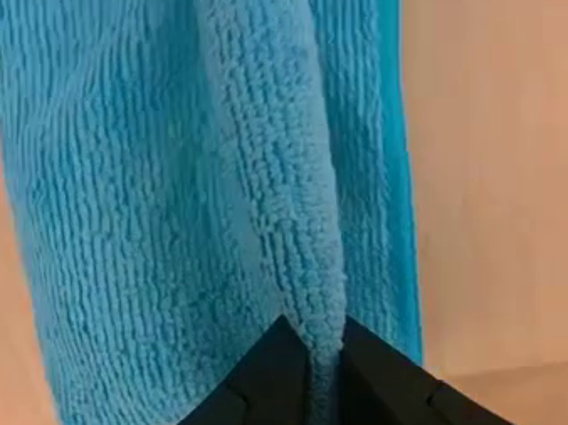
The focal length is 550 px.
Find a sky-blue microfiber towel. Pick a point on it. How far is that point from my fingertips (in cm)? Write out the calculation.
Where the fingertips would meet: pixel (327, 334), depth ≈ 10.9 cm
Sky-blue microfiber towel: pixel (157, 202), depth ≈ 13.1 cm
Forward = object depth - fingertip depth = 13.1 - 10.9 = 2.2 cm
Right of the fingertips ≈ -3.9 cm
Down from the fingertips ≈ -2.8 cm
Straight-line distance = sqrt(forward^2 + right^2 + down^2) = sqrt(2.2^2 + (-3.9)^2 + (-2.8)^2) = 5.3 cm
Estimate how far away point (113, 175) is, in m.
0.13
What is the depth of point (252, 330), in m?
0.13
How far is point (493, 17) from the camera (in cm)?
13.5
